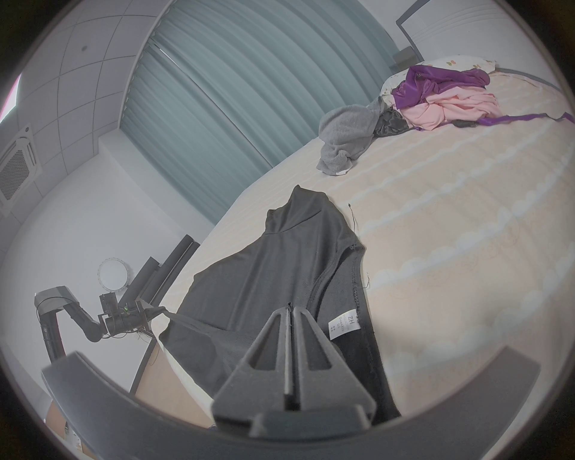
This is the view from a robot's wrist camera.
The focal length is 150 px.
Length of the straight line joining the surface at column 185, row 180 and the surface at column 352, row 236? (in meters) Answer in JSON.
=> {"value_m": 2.64}
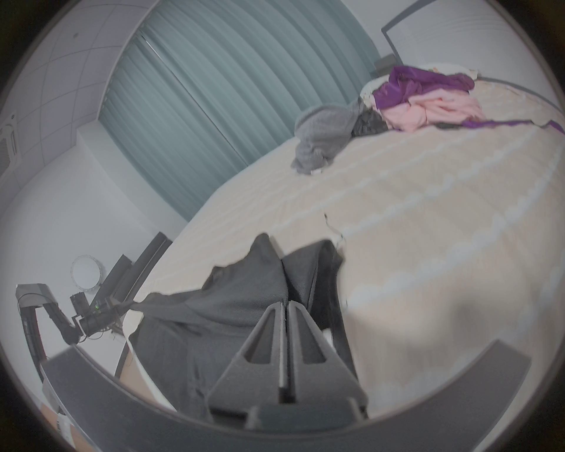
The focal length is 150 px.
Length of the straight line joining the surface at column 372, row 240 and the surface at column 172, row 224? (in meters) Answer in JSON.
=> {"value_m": 2.80}
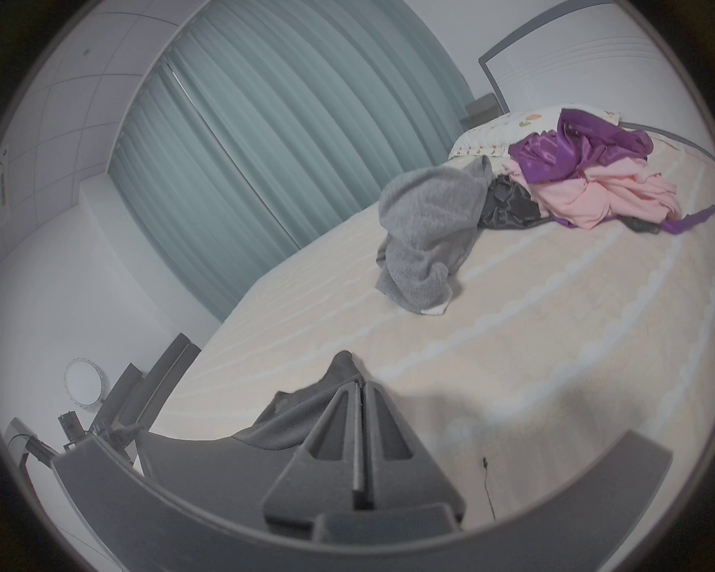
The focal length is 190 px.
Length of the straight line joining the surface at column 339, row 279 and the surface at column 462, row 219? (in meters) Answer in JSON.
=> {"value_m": 0.28}
